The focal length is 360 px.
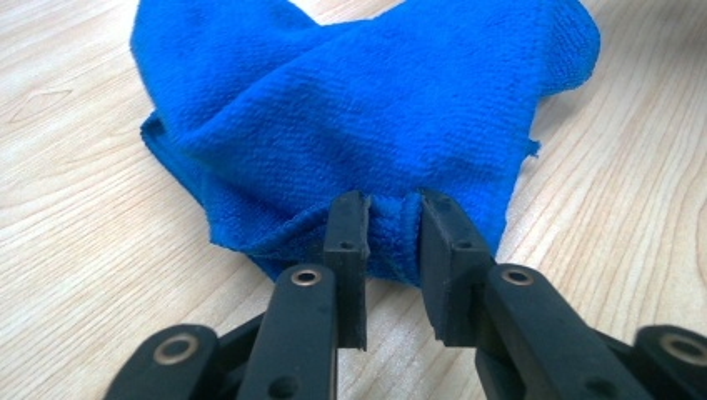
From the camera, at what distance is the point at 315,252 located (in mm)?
93

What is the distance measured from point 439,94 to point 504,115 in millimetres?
29

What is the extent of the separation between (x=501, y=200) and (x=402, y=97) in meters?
0.048

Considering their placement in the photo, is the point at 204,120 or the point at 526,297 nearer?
the point at 526,297

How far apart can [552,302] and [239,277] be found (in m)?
0.102

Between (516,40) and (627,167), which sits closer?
(516,40)

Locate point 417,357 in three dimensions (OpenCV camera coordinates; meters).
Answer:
(0.020, 0.049, 0.112)

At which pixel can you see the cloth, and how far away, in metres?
(367,100), 0.121 metres

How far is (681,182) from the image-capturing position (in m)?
0.143

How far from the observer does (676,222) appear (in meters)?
0.133

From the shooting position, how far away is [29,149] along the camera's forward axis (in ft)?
0.557

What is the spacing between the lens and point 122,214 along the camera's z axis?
147mm

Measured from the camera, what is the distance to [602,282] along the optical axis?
12.2 centimetres

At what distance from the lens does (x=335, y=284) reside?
7.0 centimetres

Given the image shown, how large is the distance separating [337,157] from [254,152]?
0.023 m

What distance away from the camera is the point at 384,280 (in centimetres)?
11.8

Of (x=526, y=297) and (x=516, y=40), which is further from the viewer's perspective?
(x=516, y=40)

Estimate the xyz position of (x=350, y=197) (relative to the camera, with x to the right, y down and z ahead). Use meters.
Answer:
(-0.001, -0.001, 0.095)
